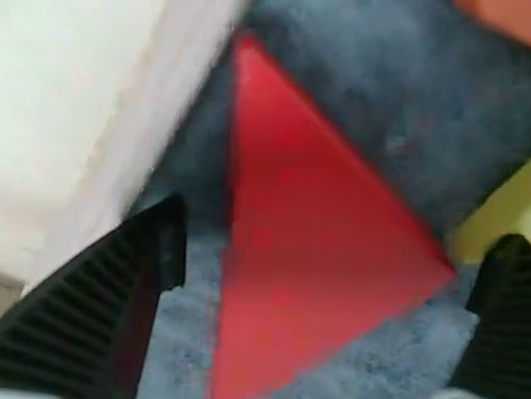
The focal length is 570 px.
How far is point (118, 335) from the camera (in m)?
0.089
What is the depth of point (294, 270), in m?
0.118
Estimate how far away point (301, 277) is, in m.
0.119
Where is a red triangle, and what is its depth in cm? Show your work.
Pixel: (329, 256)
Edge pixels: (233, 229), (437, 245)
Apparent size = √((437 − 233)² + (245 − 229)²) = 205 px
Actual size ≈ 4.2 cm
Depth = focal length × actual size / apparent size = 570 × 4.2 / 205 = 11.7 cm
